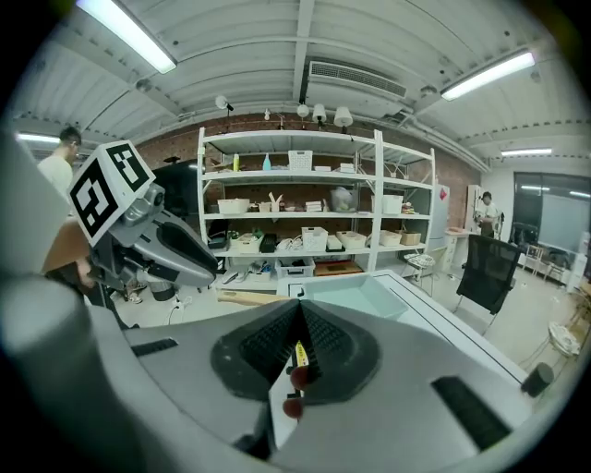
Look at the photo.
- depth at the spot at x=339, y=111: 4.1 feet.
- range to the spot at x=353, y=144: 4.7 feet.
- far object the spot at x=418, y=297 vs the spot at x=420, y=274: The spot at x=420, y=274.
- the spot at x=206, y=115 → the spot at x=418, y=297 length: 10.0 feet.
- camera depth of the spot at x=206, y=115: 5.1 feet.
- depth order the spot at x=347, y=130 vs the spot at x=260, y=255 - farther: The spot at x=347, y=130.
